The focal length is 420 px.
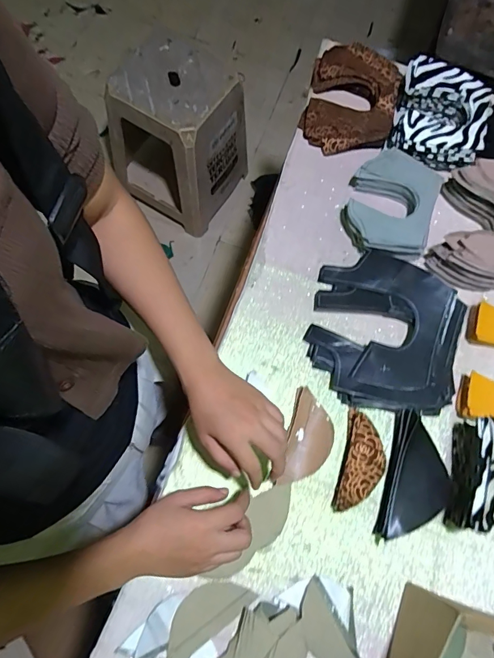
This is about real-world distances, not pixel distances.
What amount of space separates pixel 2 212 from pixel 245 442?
28.4cm

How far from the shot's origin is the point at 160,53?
1.11m

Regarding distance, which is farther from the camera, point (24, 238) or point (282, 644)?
point (282, 644)

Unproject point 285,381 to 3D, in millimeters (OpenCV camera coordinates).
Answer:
(50, 69, 533)

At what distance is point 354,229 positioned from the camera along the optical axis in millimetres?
583

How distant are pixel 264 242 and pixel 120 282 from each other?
0.801 ft

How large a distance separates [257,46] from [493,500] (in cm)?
178.4

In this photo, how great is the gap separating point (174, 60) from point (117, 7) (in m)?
0.91

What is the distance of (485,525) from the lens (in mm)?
417

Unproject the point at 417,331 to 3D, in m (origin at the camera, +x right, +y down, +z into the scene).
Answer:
(0.225, 0.004, 0.542)

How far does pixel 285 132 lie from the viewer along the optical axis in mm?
1681

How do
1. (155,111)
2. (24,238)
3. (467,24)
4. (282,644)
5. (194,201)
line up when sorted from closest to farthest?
(24,238) < (282,644) < (467,24) < (155,111) < (194,201)

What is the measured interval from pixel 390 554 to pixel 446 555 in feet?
0.23

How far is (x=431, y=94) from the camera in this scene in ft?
2.12

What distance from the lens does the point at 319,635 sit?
431mm

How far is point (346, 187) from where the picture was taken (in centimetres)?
63.7

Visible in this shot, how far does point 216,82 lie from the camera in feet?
3.56

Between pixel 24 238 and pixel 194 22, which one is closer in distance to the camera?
pixel 24 238

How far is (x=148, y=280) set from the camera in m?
0.41

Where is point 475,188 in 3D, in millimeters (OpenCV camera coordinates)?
(324, -199, 588)

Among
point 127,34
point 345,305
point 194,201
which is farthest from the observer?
point 127,34

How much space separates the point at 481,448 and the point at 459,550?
0.14 meters

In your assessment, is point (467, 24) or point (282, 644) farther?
point (467, 24)
